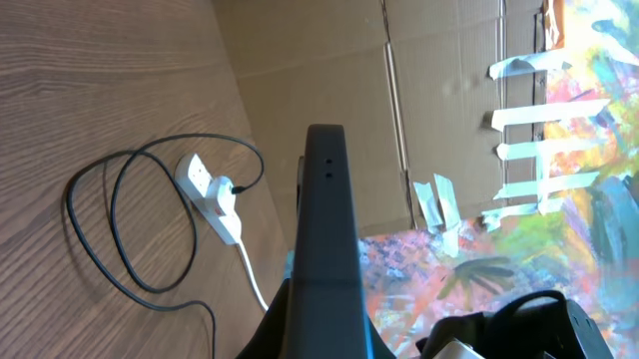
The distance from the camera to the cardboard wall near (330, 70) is 36.3 in.
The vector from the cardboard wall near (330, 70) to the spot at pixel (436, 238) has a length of 26.6 in.
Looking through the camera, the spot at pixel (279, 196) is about 42.0 in away.
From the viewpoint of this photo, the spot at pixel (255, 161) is 37.3 in away.
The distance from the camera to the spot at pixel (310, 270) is 2.8 in.
